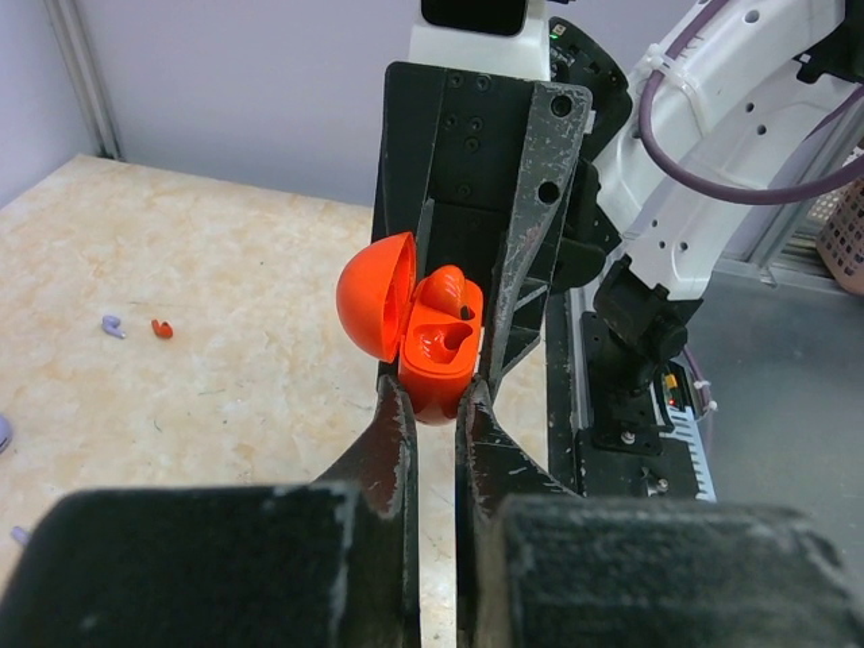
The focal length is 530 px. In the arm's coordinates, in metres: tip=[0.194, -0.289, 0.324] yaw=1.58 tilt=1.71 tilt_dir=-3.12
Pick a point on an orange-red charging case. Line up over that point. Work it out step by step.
Orange-red charging case: pixel (427, 323)
Where the gripper would land: (442, 392)
Error right in the picture ≈ -0.006 m
Error up in the picture ≈ 0.007 m
Picture right, in the arm's axes = (cos(yaw), sin(yaw)) = (cos(1.58), sin(1.58)) = (-0.009, 1.000)
Picture up, in the arm's axes = (-sin(yaw), cos(yaw)) = (-1.000, -0.009)
Move = error right * picture right + error up * picture up = -0.006 * (-0.009, 1.000) + 0.007 * (-1.000, -0.009) = (-0.007, -0.006) m
New position = tip + move = (0.194, -0.289) + (-0.007, -0.006) = (0.187, -0.295) m
Length of the move = sqrt((-0.007)^2 + (-0.006)^2) = 0.009 m
Lined up to begin with (within 0.02 m)? 0.009 < 0.02, so yes
